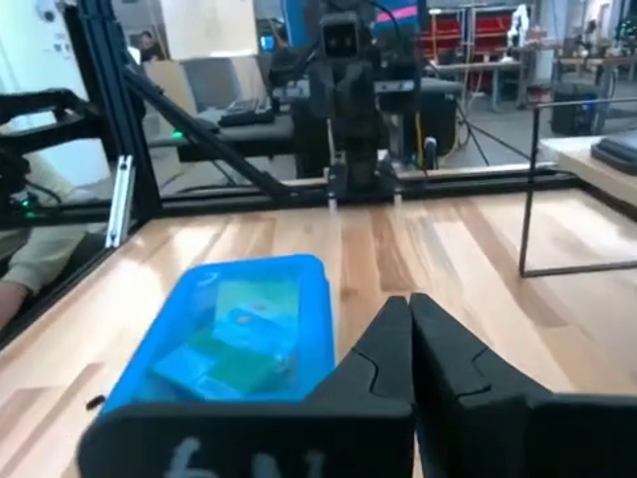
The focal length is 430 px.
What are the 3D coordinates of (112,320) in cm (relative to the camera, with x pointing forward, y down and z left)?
(46.3, 8.4, 21.0)

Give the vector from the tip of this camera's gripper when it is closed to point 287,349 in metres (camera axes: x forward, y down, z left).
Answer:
(0.192, 0.057, 0.043)

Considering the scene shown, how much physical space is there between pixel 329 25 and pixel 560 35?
3.651 metres

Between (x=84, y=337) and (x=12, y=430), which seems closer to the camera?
(x=12, y=430)

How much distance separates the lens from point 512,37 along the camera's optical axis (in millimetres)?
3370

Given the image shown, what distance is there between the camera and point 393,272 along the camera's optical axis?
492mm

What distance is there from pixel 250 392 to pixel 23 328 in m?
0.331

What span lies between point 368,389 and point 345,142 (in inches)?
26.16

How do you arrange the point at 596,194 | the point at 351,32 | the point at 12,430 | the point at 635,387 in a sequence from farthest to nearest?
the point at 596,194, the point at 351,32, the point at 12,430, the point at 635,387

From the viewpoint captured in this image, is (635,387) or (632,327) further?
(632,327)

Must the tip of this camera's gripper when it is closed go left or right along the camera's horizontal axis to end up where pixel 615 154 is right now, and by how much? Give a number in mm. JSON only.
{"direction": "right", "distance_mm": 199}

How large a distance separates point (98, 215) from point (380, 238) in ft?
1.598

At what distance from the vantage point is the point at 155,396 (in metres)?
0.268

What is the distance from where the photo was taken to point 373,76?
524 millimetres

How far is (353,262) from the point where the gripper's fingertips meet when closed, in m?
0.422

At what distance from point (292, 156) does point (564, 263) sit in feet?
2.739

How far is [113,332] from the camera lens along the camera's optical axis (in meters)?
0.441

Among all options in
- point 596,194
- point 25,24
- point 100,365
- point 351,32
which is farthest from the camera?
point 25,24

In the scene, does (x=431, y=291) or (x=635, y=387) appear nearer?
(x=635, y=387)

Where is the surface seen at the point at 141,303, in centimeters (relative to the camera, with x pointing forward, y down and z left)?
(49.2, 7.1, 19.3)

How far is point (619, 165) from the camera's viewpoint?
0.286 meters

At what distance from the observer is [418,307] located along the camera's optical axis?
0.095 metres

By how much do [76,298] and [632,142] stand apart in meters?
0.575

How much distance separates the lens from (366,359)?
0.228 ft

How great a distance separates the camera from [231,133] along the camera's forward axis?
3.784ft

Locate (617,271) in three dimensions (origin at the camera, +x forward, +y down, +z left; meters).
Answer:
(0.438, 0.036, -0.329)

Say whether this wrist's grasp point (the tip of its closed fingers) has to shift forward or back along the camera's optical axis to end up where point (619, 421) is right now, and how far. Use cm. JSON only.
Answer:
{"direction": "back", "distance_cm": 7.6}
